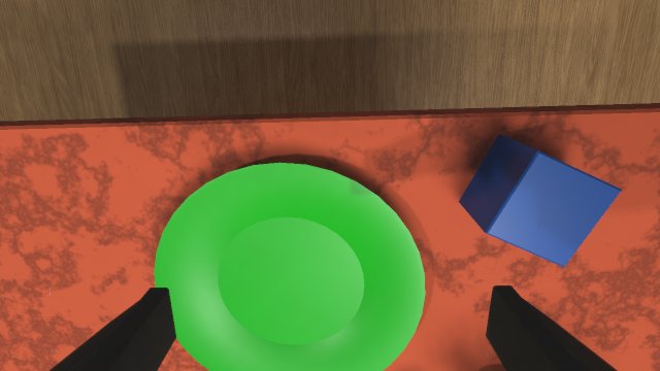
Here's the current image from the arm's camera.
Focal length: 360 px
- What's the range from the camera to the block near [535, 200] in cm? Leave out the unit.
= 17.2
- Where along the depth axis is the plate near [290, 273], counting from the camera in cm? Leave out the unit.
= 23.8
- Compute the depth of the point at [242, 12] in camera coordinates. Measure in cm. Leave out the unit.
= 92.3
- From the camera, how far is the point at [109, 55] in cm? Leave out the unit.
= 96.9
